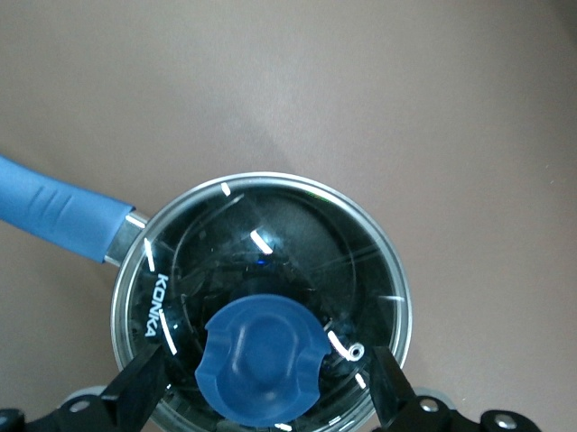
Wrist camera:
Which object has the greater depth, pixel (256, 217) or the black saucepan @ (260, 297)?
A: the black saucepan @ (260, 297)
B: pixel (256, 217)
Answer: B
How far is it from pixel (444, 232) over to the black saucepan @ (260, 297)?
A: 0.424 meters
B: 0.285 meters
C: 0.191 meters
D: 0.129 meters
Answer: C
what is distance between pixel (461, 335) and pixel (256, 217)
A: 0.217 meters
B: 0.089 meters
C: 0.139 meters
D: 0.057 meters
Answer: A
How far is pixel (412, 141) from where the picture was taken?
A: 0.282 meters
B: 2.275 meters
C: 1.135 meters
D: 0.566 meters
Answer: A
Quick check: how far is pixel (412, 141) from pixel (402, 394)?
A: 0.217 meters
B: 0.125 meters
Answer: A
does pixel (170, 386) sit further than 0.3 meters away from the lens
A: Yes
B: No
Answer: B
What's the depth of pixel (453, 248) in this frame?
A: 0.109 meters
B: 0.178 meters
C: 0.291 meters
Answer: C
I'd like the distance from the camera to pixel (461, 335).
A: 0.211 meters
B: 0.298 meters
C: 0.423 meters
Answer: B
